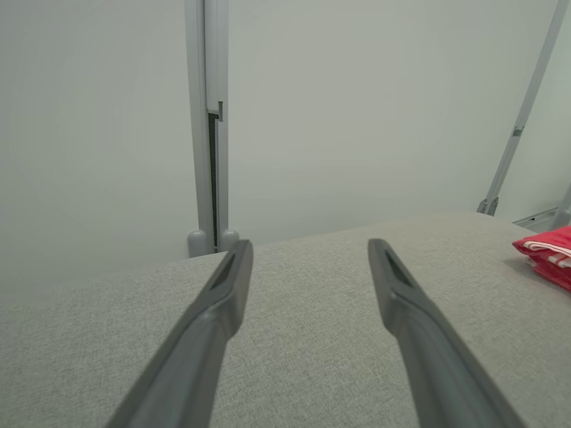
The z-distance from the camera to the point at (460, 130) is 83.5 cm.
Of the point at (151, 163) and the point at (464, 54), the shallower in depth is the point at (151, 163).
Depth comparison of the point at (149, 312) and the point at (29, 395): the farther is the point at (149, 312).
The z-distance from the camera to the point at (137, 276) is 30.7 cm.
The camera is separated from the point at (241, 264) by 9.3 cm.
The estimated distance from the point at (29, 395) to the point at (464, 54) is 98.9 cm.
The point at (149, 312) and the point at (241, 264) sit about 19.7 cm from each other.
